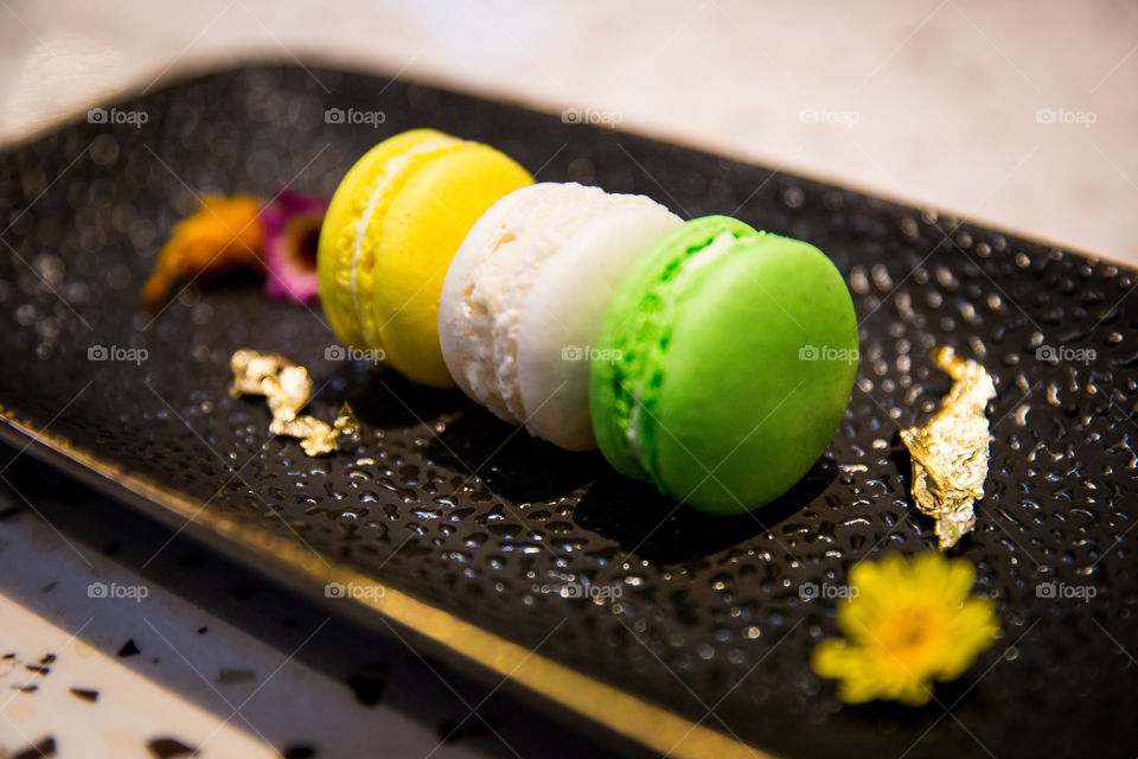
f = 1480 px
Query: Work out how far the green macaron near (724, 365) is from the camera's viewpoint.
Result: The depth is 21.9 cm.
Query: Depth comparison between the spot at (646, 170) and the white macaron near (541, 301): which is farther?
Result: That's the spot at (646, 170).
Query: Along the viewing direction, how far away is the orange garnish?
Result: 30.5 cm, roughly.
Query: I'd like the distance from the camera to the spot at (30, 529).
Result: It's 24.4 cm away.
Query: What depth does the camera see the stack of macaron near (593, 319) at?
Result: Maybe 23.1 cm.
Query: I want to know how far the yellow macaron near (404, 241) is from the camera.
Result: I'd say 24.8 cm.
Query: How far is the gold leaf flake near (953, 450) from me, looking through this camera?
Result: About 23.9 cm from the camera.
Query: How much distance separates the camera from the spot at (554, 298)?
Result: Estimated at 22.7 cm.
